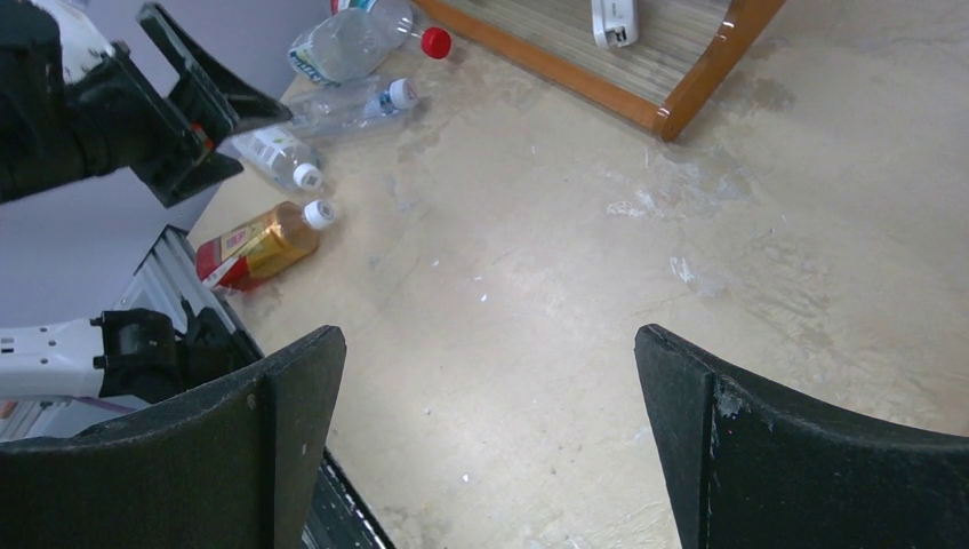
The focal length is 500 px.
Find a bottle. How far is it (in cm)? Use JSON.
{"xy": [240, 257], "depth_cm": 56.9}
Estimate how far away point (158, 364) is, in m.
0.50
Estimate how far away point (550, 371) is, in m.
0.43
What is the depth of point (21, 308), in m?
0.69
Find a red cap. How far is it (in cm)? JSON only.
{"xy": [435, 40], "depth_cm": 54.2}
